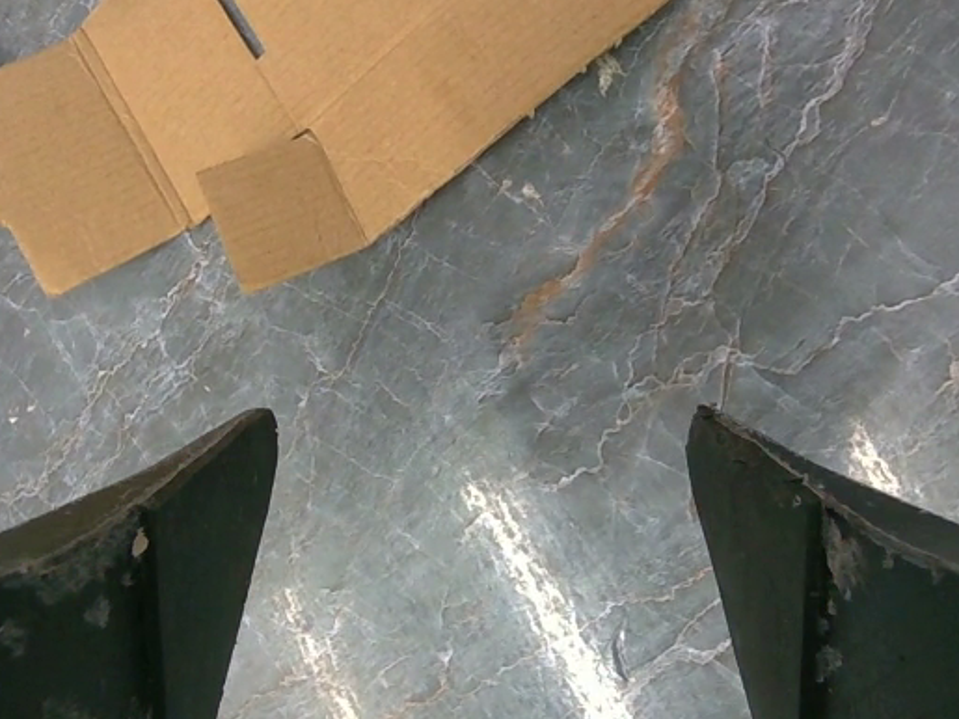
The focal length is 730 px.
Operator: Which way, and how far, should the hand shift sideways to be centered on the cardboard at (304, 58) in millimetres?
Robot: Left by 54 millimeters.
Operator: The cardboard at (304, 58) — how far ahead of the fingertips along the approach axis in millimetres?
Robot: 132 millimeters.
